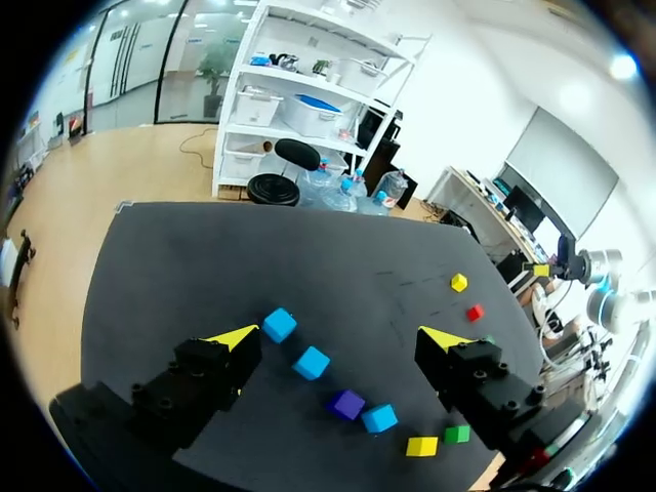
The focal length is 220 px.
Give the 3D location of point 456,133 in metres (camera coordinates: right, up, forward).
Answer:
(1.492, 1.473, 2.133)

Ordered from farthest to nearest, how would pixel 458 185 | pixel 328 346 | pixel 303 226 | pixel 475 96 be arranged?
pixel 458 185, pixel 475 96, pixel 303 226, pixel 328 346

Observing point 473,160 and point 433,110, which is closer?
point 433,110

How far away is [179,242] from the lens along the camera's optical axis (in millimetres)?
281

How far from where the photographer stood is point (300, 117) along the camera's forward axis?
1229 mm

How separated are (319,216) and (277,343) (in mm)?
296

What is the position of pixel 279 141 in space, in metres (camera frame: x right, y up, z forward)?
(-0.351, 0.647, 1.138)

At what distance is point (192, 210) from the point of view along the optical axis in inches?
13.09

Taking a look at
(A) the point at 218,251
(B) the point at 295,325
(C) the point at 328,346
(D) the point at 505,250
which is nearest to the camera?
(B) the point at 295,325

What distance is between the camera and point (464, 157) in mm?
2416

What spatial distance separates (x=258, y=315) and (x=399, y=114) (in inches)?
84.38

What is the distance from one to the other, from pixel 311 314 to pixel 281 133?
1321mm

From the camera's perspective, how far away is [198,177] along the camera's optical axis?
1481mm

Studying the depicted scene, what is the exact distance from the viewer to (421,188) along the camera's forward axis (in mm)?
2769

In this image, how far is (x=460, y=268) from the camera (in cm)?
58.4

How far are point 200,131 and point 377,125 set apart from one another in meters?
2.178

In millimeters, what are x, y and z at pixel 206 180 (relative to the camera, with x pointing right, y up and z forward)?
(-1102, 582, 1497)

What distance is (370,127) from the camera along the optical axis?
173.5cm

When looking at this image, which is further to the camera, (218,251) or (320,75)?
(320,75)

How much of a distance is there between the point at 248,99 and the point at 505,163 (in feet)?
11.699

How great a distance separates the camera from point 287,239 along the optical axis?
1.269ft

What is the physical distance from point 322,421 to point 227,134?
173.0 cm

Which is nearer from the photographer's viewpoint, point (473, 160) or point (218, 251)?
point (218, 251)
